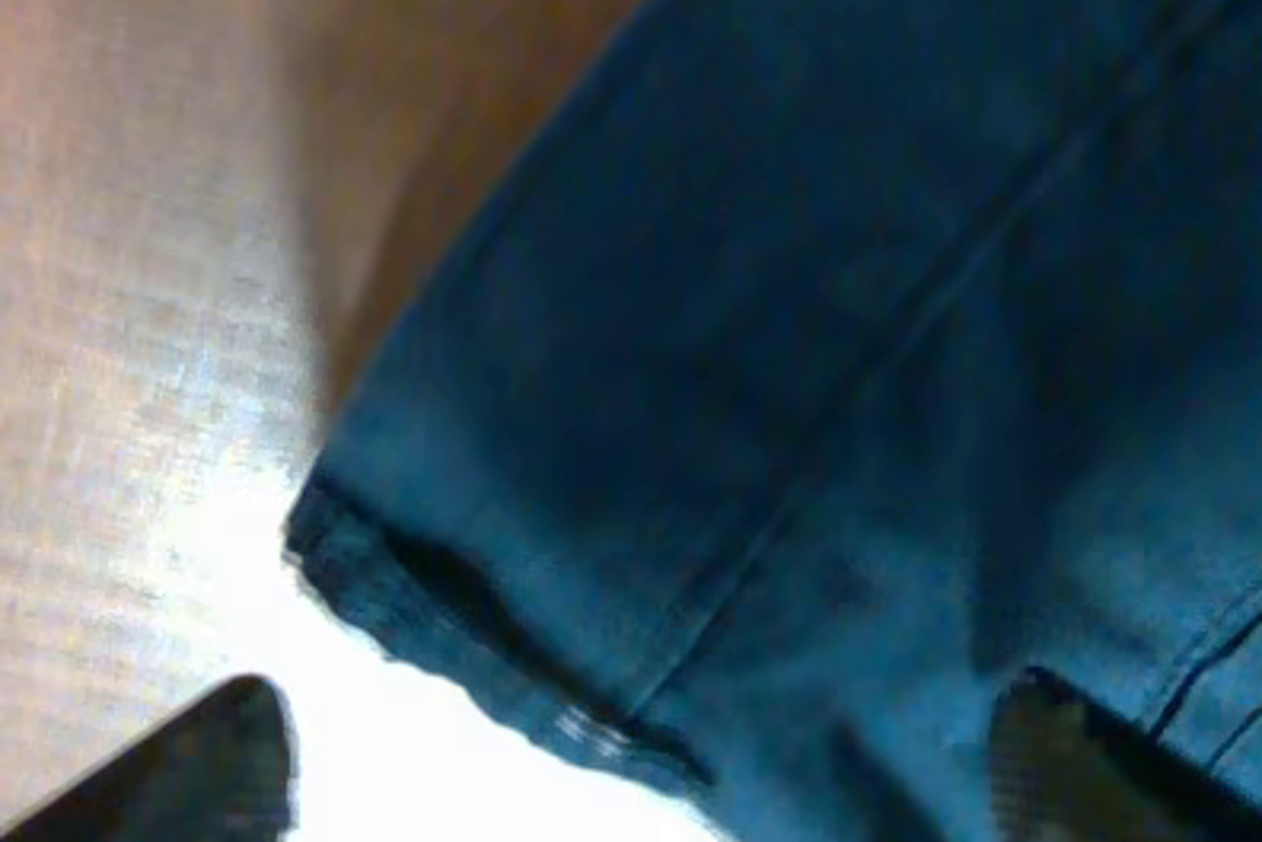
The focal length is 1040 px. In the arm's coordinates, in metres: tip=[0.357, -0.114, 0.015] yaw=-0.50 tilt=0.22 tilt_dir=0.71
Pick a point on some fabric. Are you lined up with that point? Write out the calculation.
Fabric: pixel (1034, 310)
Spot straight below the gripper: (622, 645)
Gap right in the image ~ 0.042 m
Gap up in the image ~ 0.036 m
Image right, in the arm's axes = (cos(yaw), sin(yaw)) = (cos(-0.50), sin(-0.50)) = (0.878, -0.479)
Image up, in the arm's axes = (-sin(yaw), cos(yaw)) = (0.479, 0.878)
Move = gap right * image right + gap up * image up = 0.042 * (0.878, -0.479) + 0.036 * (0.479, 0.878) = (0.054, 0.011) m
Target = tip + move = (0.357, -0.114) + (0.054, 0.011) = (0.411, -0.103) m
Length of the move = sqrt(0.054**2 + 0.011**2) = 0.055 m
Lined up (within 0.02 m)? 0.055 >= 0.02, so no
